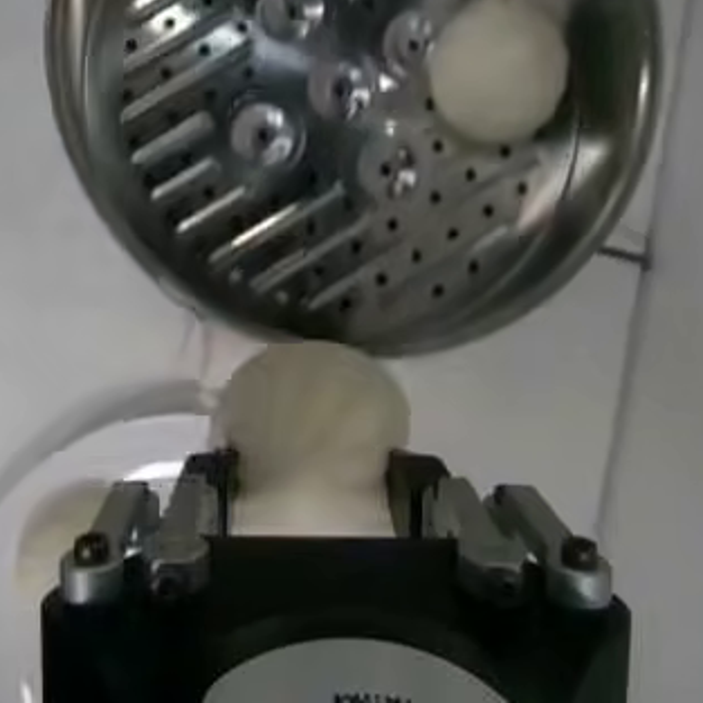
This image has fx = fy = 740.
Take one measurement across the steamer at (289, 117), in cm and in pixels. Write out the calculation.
Actual span: about 28.3 cm
Edges: (57, 117), (659, 117)
Apparent span = 659 - 57 = 602 px
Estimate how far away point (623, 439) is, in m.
0.568
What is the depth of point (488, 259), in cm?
41.8
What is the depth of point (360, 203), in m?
0.413
